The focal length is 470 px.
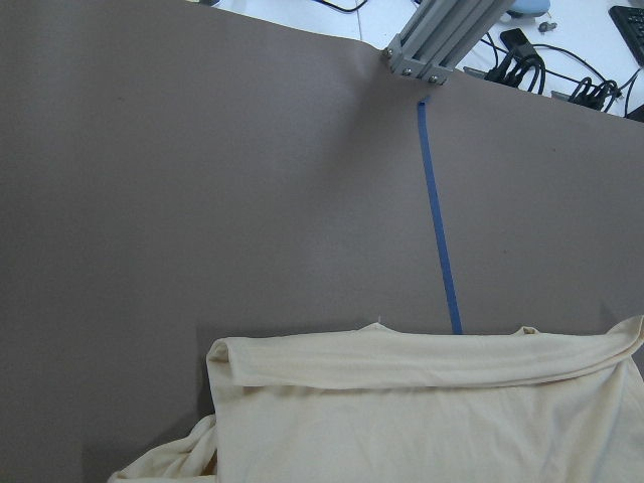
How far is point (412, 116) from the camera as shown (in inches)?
18.54

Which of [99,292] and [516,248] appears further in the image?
[516,248]

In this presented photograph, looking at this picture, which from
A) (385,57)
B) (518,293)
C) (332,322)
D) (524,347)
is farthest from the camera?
(385,57)

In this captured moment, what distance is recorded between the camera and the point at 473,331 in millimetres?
406

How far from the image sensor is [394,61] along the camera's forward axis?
1.539ft

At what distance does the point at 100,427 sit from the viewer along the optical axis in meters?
0.27

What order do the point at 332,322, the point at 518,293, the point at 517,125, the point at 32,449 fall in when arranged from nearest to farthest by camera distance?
the point at 32,449 → the point at 332,322 → the point at 518,293 → the point at 517,125

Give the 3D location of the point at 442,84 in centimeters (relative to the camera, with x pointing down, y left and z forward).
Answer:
(-17.3, -12.9, 50.4)

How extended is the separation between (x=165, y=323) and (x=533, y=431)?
30.7cm

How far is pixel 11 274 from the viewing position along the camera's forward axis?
0.28 metres

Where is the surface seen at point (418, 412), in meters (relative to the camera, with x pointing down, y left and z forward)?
(0.126, -0.072, 0.351)

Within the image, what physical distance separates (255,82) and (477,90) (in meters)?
0.26

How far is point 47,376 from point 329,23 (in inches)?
21.31

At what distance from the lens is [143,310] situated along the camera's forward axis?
0.31 meters

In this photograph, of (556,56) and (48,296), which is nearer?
(48,296)

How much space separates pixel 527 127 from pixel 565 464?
13.97 inches

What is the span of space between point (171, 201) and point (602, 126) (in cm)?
55.3

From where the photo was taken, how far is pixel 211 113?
0.38 m

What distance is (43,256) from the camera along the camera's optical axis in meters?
0.29

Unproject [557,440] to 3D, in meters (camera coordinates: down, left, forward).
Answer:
(0.165, -0.198, 0.393)

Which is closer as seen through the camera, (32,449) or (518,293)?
(32,449)

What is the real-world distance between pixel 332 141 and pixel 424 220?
110 millimetres

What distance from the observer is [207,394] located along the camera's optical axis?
0.30m
